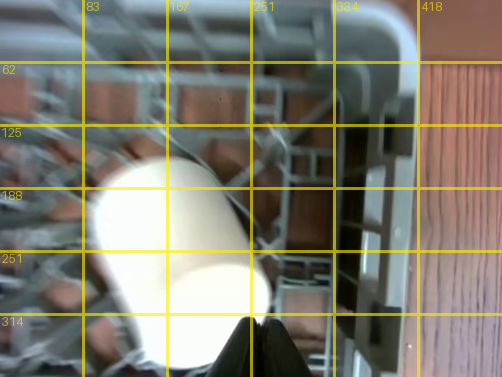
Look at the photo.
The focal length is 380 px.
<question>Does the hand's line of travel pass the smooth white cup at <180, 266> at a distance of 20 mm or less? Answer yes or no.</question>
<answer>no</answer>
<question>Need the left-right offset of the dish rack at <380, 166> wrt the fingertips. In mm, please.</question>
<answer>right 59 mm</answer>
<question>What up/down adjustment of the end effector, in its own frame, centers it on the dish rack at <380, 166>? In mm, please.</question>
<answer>up 8 mm</answer>
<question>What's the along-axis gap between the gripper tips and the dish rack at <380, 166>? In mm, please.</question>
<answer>106 mm</answer>
